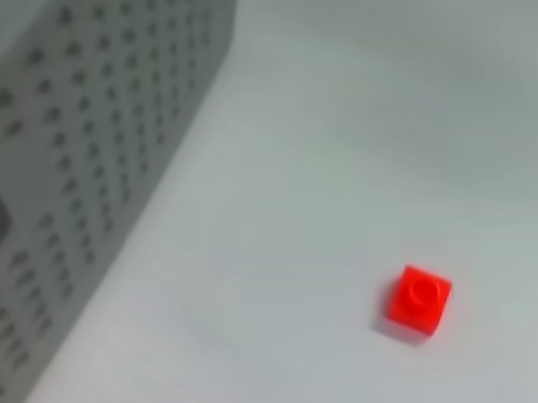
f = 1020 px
The distance between the lens and the red block is 30.5 centimeters.
Edge to edge, the red block spans 1.7 centimeters.
